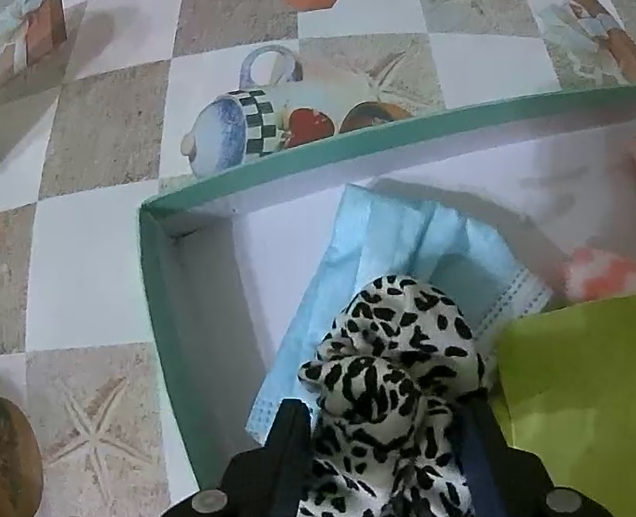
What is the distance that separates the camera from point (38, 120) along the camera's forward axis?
203mm

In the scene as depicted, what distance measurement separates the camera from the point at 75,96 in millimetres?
205

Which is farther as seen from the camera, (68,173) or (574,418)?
(68,173)

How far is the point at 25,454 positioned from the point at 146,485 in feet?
0.189

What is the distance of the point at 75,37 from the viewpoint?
220mm

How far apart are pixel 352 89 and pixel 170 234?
9.8 centimetres

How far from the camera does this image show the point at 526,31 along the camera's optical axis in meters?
0.207

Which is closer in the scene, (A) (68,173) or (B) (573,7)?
(A) (68,173)

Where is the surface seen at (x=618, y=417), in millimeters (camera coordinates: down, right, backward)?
(51, 96, -123)

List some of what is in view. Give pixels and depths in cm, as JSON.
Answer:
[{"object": "blue face mask", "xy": [383, 233], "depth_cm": 14.9}, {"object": "leopard-print scrunchie", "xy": [391, 347], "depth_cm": 11.7}, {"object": "green folded cloth", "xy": [623, 379], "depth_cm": 12.4}, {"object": "shallow teal-rimmed white box", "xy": [383, 141], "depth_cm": 16.1}]

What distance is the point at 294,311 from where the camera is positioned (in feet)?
0.538

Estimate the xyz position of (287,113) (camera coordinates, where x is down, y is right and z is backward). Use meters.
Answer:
(-0.061, -0.014, -0.193)

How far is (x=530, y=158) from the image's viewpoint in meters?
0.179

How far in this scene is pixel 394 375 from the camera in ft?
0.351

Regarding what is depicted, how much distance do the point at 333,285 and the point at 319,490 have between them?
0.065 m

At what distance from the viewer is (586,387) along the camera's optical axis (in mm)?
128

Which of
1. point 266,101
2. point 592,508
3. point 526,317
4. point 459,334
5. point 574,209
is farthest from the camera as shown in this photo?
point 266,101

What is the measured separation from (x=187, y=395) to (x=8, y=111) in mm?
189
